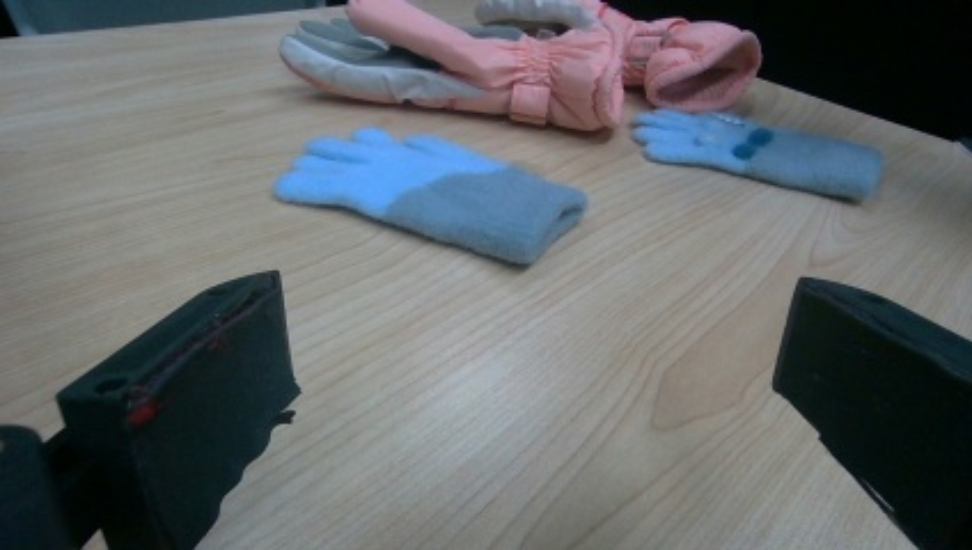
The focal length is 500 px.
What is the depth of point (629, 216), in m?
0.24
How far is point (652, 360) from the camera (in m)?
0.17
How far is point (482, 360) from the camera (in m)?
0.16
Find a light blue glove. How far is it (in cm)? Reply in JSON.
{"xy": [416, 182], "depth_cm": 22.1}
